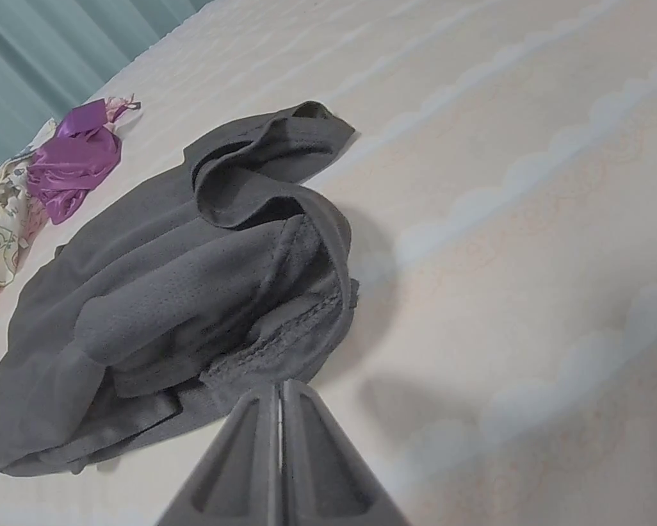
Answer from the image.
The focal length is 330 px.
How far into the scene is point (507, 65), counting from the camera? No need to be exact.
~7 inches.
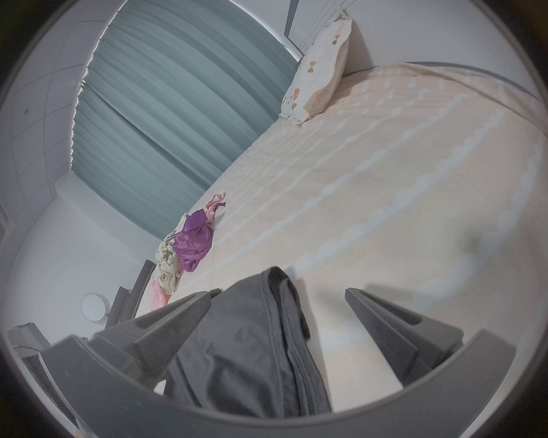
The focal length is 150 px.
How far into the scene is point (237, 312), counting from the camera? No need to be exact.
~6 inches.
